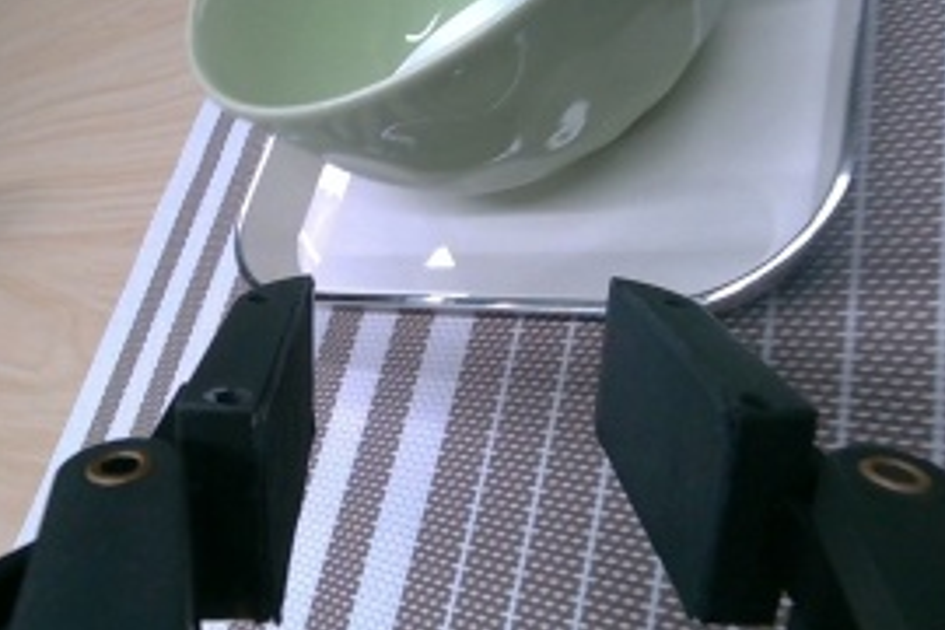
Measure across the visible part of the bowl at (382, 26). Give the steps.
Physical size ≈ 11.1 cm
Opposite edges: (190, 26), (708, 26)
Size in the image = 708 − 190 = 518 px
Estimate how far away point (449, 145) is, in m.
0.138
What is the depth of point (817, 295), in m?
0.136
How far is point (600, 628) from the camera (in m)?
0.132
